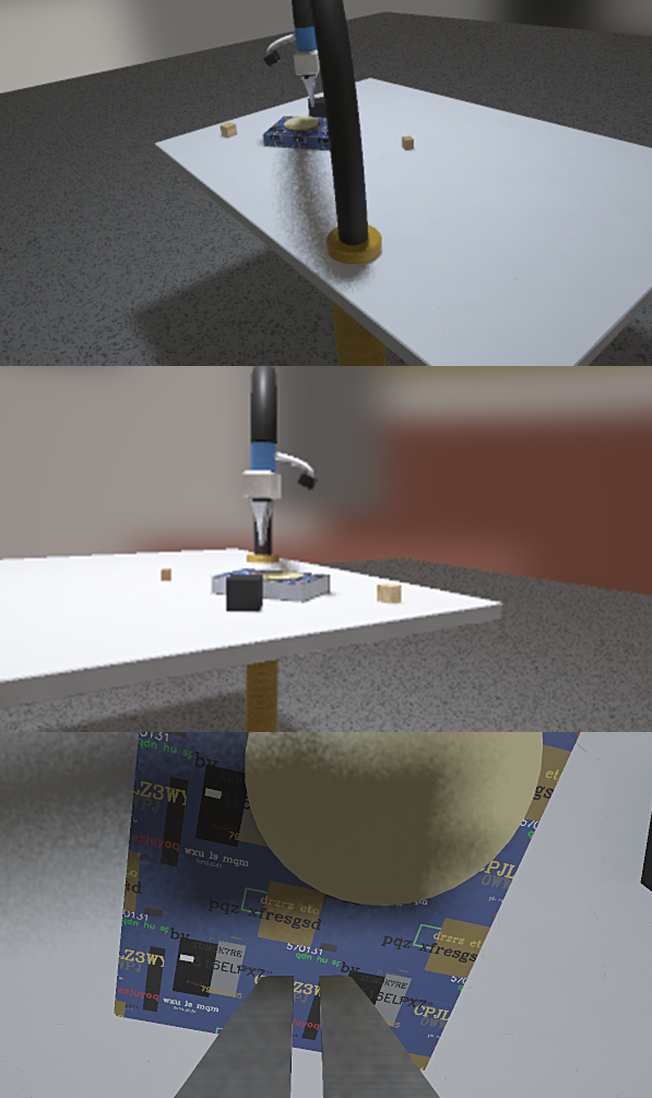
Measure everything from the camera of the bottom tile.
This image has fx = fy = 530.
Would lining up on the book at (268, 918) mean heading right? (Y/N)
N
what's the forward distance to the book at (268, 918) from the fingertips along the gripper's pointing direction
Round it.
I'd say 6 cm.
